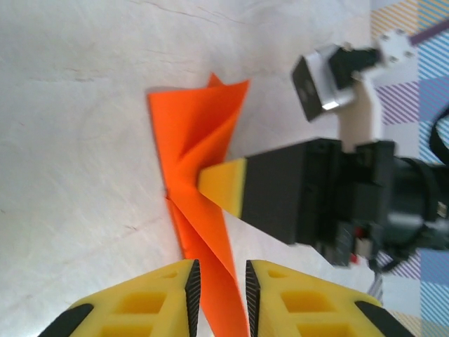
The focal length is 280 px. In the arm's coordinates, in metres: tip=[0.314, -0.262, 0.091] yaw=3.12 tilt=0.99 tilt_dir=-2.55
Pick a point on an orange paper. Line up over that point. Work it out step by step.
Orange paper: at (193, 121)
Where the gripper would land: (109, 244)
Gap right in the picture ≈ 0.054 m
Gap up in the picture ≈ 0.071 m
Picture right, in the arm's axes = (cos(yaw), sin(yaw)) = (cos(3.12), sin(3.12)) = (-1.000, 0.022)
Picture up, in the arm's axes = (-sin(yaw), cos(yaw)) = (-0.022, -1.000)
Move = gap right · picture right + gap up · picture up = 0.054 · (-1.000, 0.022) + 0.071 · (-0.022, -1.000) = (-0.056, -0.070) m
Goal = tip + move = (0.314, -0.262) + (-0.056, -0.070) = (0.258, -0.332) m
Length of the move = √((-0.056)² + (-0.070)²) = 0.090 m
Already lined up (within 0.02 m)? 0.090 ≥ 0.02, so no
